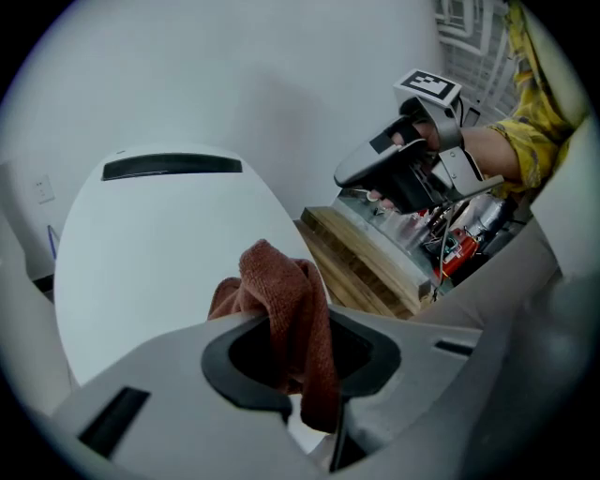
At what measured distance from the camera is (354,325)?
68mm

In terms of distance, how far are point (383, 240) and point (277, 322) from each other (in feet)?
3.663

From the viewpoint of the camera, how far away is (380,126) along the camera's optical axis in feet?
2.755

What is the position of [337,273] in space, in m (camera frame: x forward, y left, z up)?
(0.772, -0.210, -0.197)

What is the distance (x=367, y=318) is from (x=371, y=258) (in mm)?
883

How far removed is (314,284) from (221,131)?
1.776 feet

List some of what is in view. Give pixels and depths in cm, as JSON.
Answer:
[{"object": "reddish-brown cloth", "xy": [287, 301], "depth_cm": 7.8}]

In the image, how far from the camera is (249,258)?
0.282ft

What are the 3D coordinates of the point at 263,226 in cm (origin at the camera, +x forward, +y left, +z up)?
(23.6, 6.1, 2.1)

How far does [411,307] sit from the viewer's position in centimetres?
63.3

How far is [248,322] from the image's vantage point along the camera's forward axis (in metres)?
0.070

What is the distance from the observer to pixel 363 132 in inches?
31.14

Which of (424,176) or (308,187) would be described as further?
(308,187)

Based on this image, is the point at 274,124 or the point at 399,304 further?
the point at 399,304

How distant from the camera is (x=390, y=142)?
0.359ft

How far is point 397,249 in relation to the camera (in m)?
0.919

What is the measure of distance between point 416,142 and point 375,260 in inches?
34.22

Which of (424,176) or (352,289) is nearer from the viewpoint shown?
(424,176)
